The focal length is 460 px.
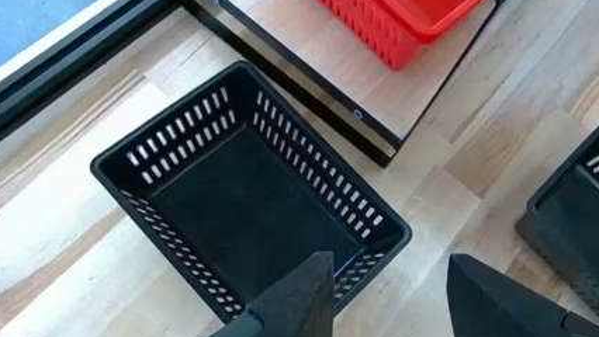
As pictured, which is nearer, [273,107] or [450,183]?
[273,107]

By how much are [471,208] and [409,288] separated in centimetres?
8.0

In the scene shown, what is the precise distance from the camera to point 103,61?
35.8cm

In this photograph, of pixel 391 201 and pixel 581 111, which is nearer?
pixel 391 201

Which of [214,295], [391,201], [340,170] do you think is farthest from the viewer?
[391,201]

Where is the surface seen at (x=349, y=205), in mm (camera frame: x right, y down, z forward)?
(34, 25, 301)

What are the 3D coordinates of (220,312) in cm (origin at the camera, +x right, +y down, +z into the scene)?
(-4.2, 7.8, 24.8)

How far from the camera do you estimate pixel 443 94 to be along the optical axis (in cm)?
36.9

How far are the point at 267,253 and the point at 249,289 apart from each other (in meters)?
0.03

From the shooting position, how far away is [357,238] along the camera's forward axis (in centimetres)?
31.4

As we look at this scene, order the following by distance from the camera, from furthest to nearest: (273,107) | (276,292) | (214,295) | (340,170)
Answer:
(273,107) → (340,170) → (214,295) → (276,292)

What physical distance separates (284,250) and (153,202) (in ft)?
0.31

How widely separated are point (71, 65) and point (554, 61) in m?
0.39

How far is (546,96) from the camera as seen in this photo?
1.231 feet

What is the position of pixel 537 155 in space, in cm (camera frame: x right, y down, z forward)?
(19.6, -1.1, 35.4)

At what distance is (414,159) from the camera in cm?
34.6

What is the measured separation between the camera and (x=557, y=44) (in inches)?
15.64

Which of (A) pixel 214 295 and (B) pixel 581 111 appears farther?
(B) pixel 581 111

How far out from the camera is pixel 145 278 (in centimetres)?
30.4

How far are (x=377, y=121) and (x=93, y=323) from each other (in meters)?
0.22

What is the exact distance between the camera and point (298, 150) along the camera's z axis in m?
0.31

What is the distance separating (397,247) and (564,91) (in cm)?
24.0

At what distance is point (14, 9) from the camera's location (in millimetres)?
1472
